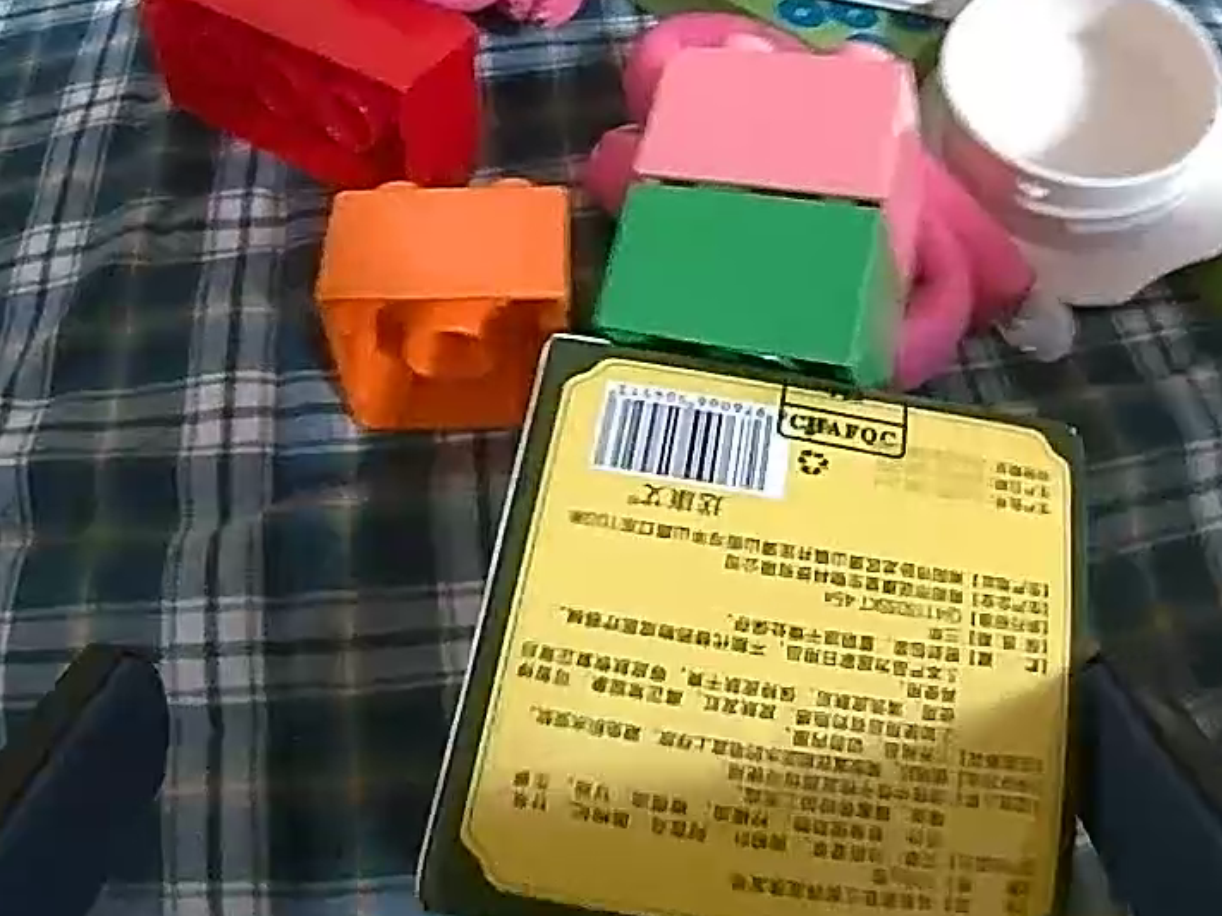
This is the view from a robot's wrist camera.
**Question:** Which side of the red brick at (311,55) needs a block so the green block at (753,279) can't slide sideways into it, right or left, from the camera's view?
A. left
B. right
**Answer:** B.

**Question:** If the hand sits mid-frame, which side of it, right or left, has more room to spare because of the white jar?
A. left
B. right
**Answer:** A.

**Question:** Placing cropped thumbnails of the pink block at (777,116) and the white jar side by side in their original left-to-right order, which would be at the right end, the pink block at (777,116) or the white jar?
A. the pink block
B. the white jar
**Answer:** B.

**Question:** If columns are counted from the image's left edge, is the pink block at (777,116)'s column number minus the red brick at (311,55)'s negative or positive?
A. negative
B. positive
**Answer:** B.

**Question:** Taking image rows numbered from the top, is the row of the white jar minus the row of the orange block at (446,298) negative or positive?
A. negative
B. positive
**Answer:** A.

